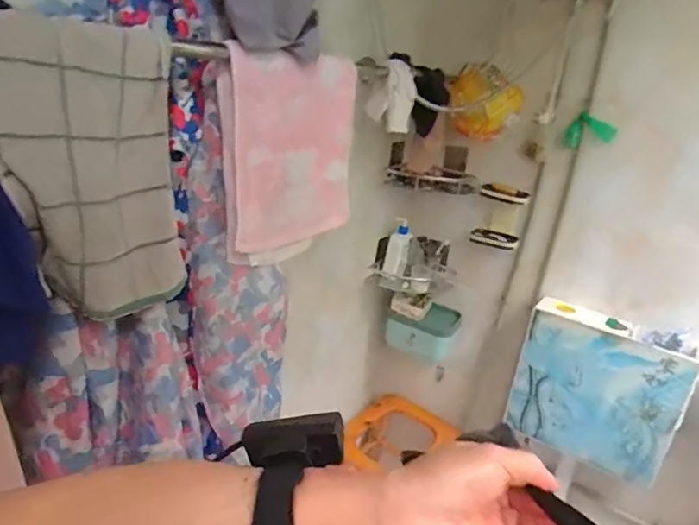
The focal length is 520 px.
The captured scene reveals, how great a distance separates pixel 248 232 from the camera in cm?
80.9

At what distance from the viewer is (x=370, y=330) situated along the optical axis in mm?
1599

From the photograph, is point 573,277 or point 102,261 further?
point 573,277

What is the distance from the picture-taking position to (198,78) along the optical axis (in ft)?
2.26

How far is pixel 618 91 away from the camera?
108.8 centimetres

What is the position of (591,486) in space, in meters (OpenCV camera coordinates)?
(0.713, 0.659, 1.517)

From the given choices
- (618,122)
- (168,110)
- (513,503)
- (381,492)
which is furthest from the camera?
(618,122)

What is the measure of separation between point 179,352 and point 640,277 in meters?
1.04

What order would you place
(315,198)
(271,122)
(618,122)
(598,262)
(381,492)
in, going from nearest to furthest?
(381,492) → (271,122) → (315,198) → (618,122) → (598,262)

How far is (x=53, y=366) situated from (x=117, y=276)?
0.488 feet

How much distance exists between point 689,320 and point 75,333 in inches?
48.78

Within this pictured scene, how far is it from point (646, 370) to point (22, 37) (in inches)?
51.74

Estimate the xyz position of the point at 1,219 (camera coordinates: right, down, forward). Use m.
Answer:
(-0.346, -0.042, 0.512)

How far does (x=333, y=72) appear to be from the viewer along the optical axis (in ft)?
2.60

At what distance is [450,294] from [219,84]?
3.290 feet

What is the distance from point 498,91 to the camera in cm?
111.4

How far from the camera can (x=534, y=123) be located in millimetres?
1161

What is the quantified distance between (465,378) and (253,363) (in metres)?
0.95

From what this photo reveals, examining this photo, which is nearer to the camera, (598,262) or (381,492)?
(381,492)

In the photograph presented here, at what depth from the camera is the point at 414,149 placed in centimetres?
125.8

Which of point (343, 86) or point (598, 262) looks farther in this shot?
point (598, 262)

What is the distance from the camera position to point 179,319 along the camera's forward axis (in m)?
0.83

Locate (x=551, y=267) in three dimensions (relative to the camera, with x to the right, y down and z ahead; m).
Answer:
(0.527, 0.012, 1.341)
